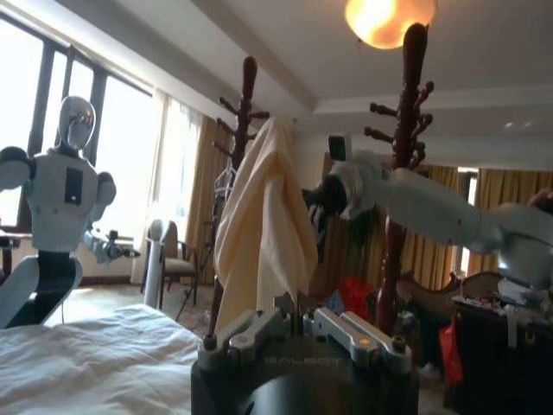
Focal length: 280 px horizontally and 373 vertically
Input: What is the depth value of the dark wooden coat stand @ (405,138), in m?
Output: 1.092m
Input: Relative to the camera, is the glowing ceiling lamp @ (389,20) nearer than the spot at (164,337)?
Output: No
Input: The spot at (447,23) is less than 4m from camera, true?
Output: Yes
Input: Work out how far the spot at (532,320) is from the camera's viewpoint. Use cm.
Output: 246.5cm
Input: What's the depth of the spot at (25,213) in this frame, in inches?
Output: 135.0in
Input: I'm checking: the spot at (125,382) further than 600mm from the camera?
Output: Yes
